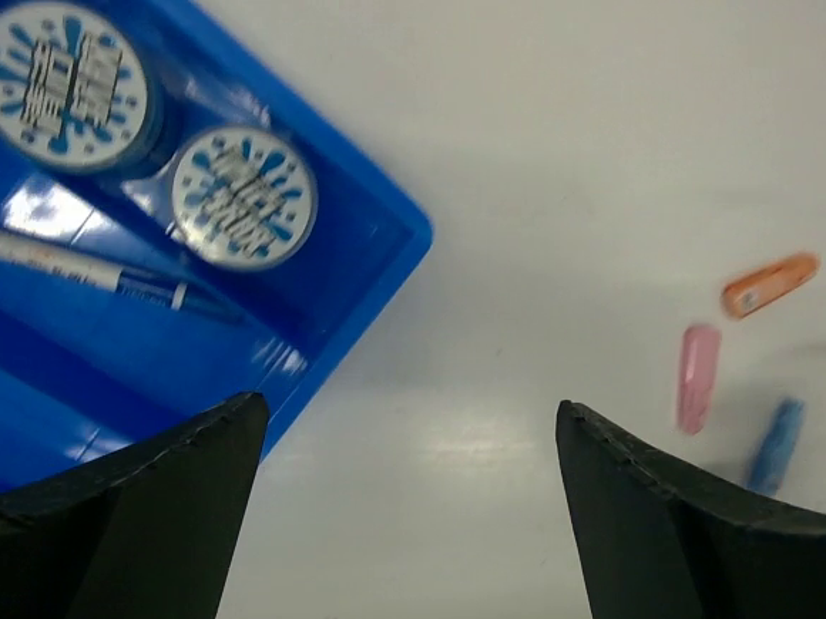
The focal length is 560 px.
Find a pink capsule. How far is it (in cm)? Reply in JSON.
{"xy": [704, 337], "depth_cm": 41.7}
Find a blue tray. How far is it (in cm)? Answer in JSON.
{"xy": [86, 370], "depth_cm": 30.1}
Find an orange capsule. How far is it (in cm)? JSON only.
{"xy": [754, 291], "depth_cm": 41.4}
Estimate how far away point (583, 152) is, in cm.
36.4
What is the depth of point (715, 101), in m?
0.38
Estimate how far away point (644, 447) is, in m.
0.11
